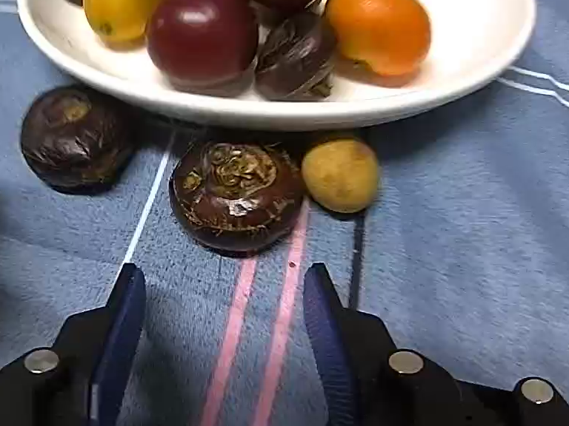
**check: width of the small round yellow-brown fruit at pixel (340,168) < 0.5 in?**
No.

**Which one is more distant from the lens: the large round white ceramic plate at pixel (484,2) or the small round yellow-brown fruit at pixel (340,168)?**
The large round white ceramic plate.

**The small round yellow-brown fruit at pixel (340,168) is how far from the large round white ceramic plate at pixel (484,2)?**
13.6 cm.

